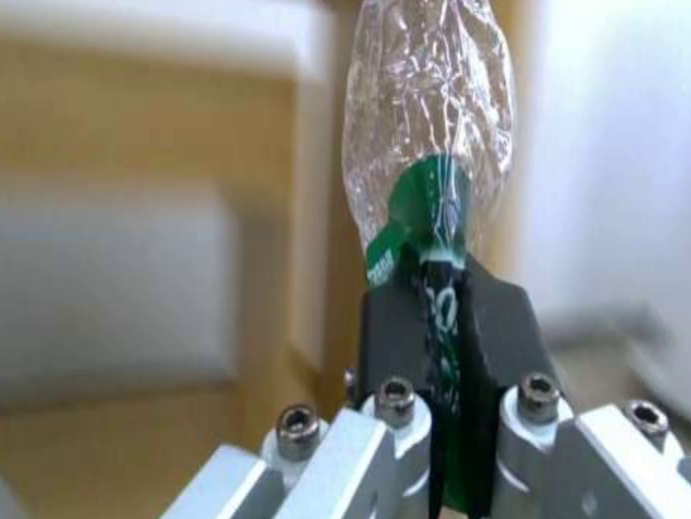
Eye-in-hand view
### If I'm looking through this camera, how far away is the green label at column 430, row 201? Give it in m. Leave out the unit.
0.127

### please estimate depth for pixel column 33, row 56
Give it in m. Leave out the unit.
0.374

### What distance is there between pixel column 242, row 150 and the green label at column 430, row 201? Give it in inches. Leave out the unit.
13.0

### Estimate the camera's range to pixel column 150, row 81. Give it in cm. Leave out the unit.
40.0

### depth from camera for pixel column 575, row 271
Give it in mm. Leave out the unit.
1263

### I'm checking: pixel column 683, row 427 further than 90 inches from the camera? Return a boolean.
False

